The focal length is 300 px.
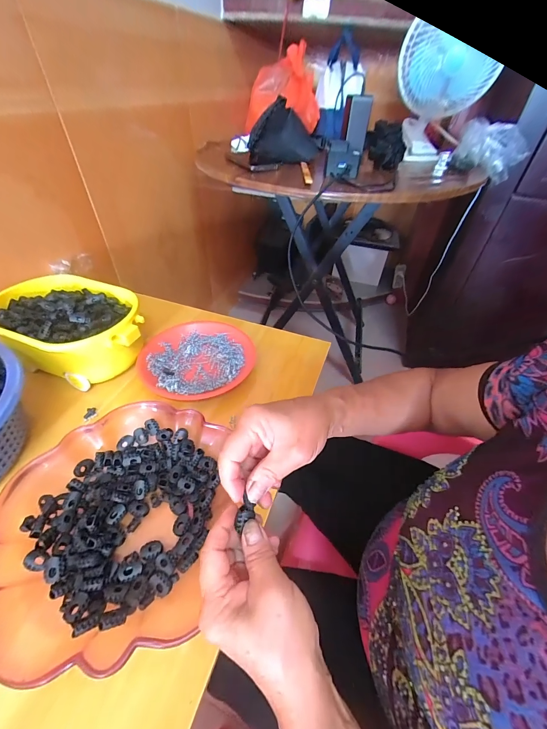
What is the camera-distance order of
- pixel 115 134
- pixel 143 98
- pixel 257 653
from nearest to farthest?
pixel 257 653
pixel 143 98
pixel 115 134

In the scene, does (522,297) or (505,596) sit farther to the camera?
(522,297)

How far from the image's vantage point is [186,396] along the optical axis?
1.494 feet

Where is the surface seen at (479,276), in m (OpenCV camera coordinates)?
(0.613, -0.262, 0.877)

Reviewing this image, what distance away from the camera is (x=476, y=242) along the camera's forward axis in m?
0.82

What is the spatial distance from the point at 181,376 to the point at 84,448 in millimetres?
178

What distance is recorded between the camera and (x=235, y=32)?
3.368 ft

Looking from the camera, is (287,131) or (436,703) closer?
(436,703)

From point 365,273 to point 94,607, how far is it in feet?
5.14

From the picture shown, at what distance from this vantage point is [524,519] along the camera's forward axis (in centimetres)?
19.2

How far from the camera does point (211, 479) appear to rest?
1.169 ft

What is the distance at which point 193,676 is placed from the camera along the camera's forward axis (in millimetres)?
259

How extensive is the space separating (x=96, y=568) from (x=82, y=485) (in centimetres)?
9.6

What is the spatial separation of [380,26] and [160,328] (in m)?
1.33

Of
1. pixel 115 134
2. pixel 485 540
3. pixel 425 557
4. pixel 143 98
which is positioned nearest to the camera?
pixel 485 540

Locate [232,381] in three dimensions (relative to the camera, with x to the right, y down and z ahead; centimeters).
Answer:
(-6.8, 2.8, 48.9)

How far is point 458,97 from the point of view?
26.48 inches

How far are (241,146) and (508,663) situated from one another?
1.07m

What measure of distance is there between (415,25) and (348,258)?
0.93 meters

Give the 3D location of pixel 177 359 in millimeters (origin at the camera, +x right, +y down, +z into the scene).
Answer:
(-172, -10, 529)

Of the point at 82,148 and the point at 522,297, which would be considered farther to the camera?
the point at 82,148

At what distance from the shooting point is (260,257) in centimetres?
165.1

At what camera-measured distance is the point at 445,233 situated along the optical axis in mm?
1328
